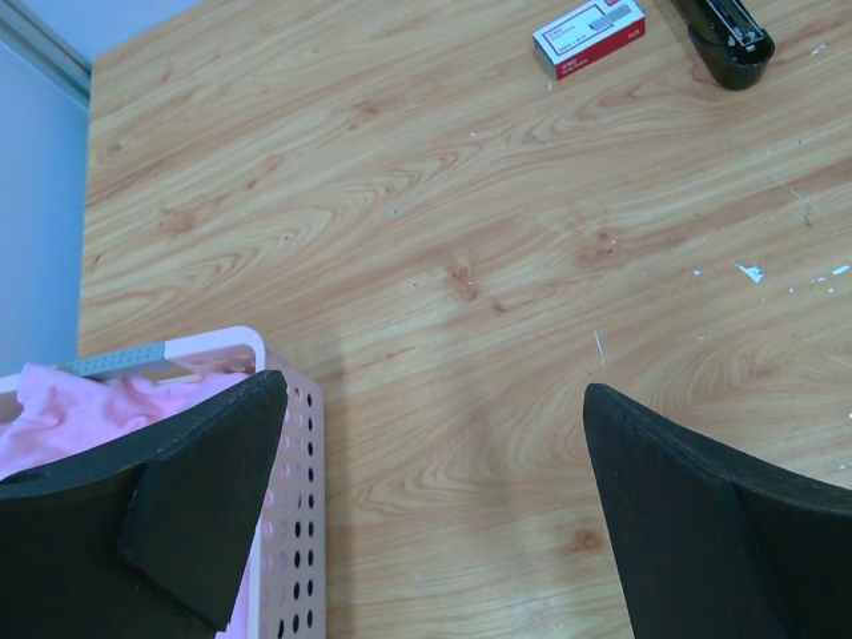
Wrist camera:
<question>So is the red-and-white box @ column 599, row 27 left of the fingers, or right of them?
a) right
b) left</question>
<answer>a) right</answer>
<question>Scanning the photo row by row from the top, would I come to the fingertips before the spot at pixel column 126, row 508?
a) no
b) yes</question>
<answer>b) yes</answer>
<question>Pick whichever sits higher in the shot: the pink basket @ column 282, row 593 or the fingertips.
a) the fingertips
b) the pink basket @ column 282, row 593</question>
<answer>a) the fingertips</answer>
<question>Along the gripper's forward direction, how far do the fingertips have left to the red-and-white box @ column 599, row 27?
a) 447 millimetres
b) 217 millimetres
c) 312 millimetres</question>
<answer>c) 312 millimetres</answer>
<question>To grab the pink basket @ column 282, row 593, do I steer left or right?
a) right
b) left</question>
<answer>b) left</answer>
